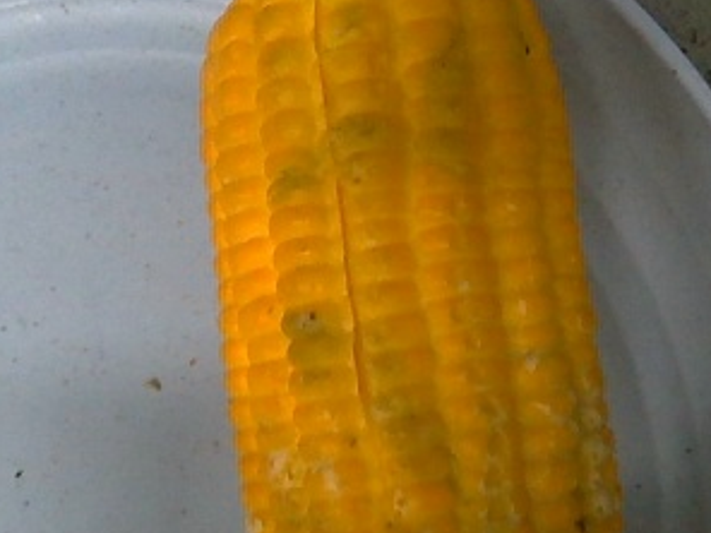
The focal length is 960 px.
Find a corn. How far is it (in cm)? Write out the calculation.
Location: (428, 466)
Edges: (237, 459), (604, 408)
Span in pixels = √((604 − 237)² + (459 − 408)²) = 371 px
Physical span ≈ 4.3 cm
Distance = focal length × physical span / span in pixels = 960 × 4.3 / 371 = 11.1 cm
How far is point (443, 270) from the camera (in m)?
0.10
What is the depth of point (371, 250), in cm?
10.3
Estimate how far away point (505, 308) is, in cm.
10.4
